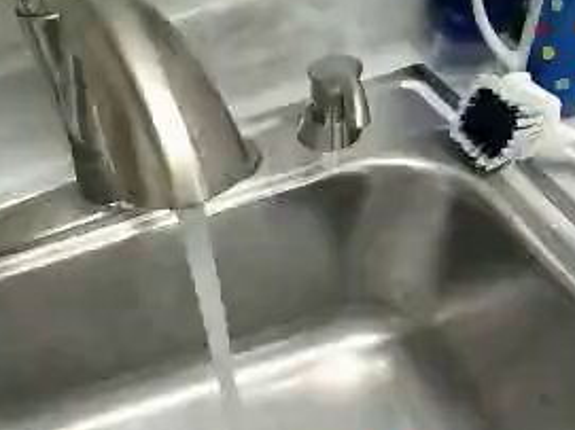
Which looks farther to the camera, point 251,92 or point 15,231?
point 251,92

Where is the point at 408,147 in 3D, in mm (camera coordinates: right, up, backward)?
(95, 51, -479)

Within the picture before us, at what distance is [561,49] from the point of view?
1.486ft

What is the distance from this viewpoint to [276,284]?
1.643 ft

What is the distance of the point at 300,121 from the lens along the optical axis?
1.652 ft

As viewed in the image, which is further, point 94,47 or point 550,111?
point 550,111

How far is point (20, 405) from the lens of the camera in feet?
1.474

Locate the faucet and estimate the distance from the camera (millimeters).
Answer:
(166, 104), 187 millimeters

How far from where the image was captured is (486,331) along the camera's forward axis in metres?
0.458

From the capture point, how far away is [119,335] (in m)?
0.455

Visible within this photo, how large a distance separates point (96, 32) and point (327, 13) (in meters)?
0.347

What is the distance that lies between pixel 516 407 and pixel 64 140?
454mm

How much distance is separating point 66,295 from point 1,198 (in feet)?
0.370

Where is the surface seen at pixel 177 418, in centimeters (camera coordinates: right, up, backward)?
(-11.1, -21.0, -49.4)

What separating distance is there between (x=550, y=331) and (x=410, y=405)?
171 mm

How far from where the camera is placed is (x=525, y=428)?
434mm

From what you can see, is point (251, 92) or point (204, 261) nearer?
point (204, 261)

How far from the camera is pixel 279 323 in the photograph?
0.528m
